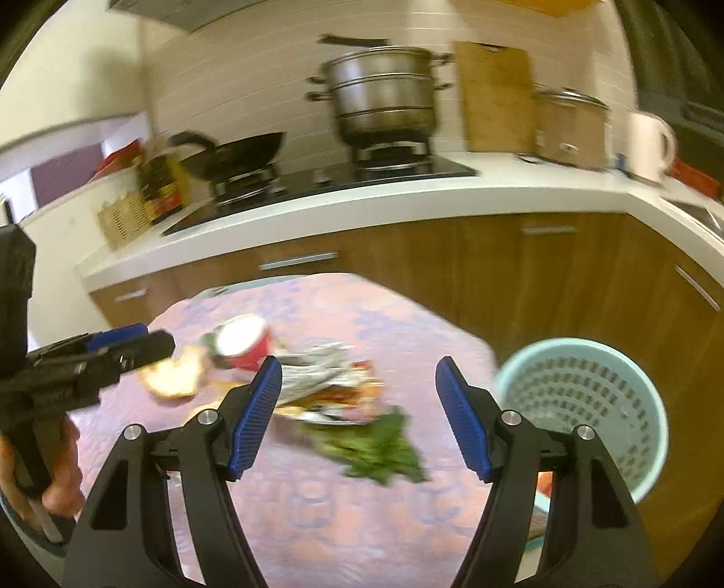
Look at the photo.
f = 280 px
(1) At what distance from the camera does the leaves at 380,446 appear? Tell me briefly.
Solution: Roughly 182 mm.
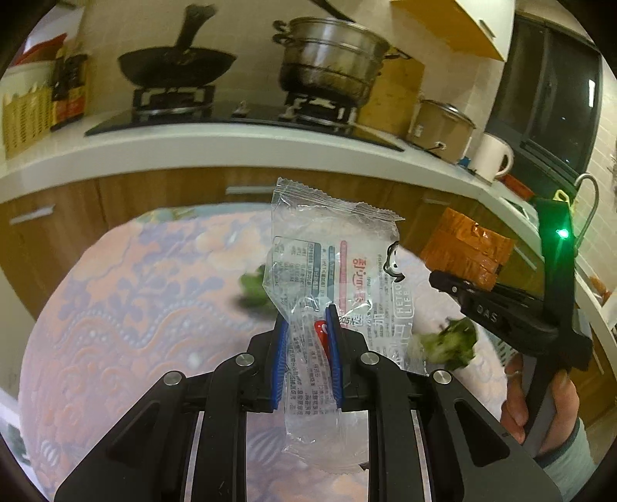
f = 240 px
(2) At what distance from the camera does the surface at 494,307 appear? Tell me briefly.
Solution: Roughly 118 mm.
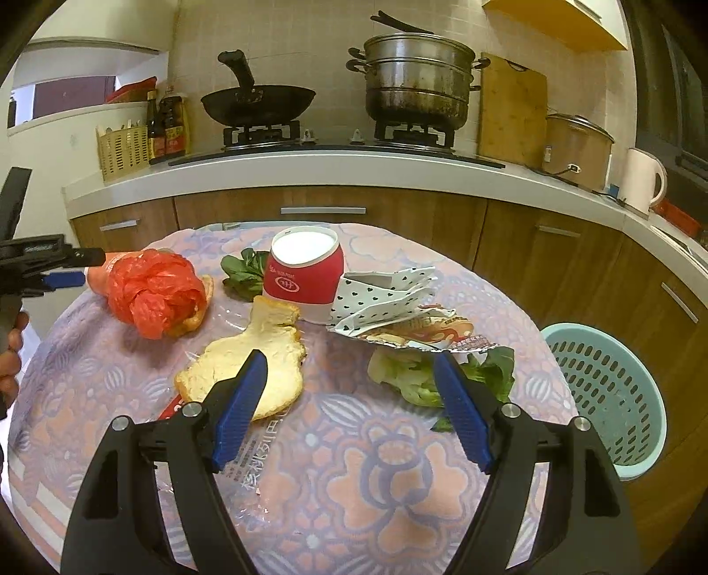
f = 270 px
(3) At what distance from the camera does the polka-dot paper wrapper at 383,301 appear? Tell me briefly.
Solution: Roughly 164 mm.
